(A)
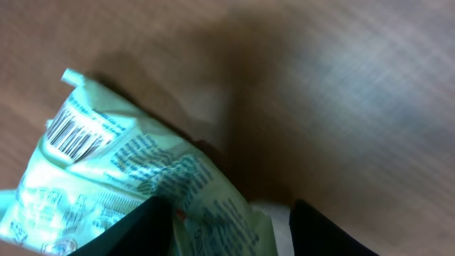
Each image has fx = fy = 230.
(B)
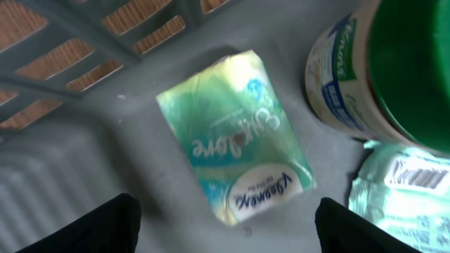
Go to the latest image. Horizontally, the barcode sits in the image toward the right.
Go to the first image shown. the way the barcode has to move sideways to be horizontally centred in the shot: right.
